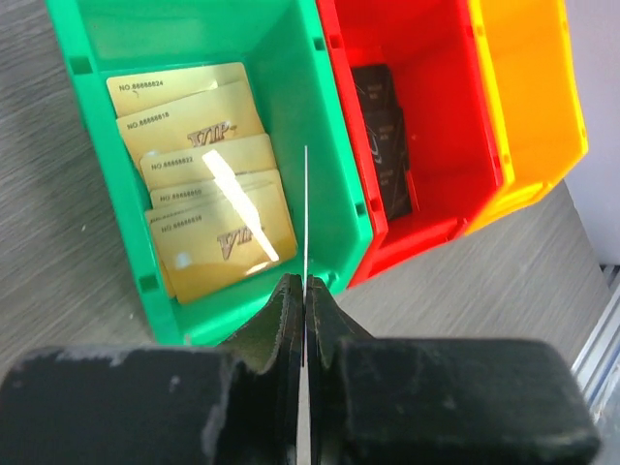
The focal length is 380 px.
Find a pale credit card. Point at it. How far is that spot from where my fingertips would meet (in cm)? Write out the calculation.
Where the fingertips would meet: pixel (302, 281), depth: about 14.9 cm
Pale credit card: pixel (205, 118), depth: about 23.6 cm
Ahead = object depth - fingertip depth = 23.6 - 14.9 = 8.7 cm
Right of the fingertips: about -6.2 cm
Down from the fingertips: about -9.0 cm
Distance = sqrt(ahead^2 + right^2 + down^2) = sqrt(8.7^2 + (-6.2)^2 + (-9.0)^2) = 14.0 cm
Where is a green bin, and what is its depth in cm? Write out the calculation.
Position in the image: (108, 38)
Opposite edges: (105, 180), (340, 107)
Size in pixels = sqrt((340 - 105)^2 + (180 - 107)^2) = 246 px
Physical size: about 11.6 cm
Depth = focal length * physical size / size in pixels = 380 * 11.6 / 246 = 17.9 cm
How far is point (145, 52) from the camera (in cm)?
20.8
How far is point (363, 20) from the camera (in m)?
0.26
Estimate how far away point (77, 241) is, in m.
0.21
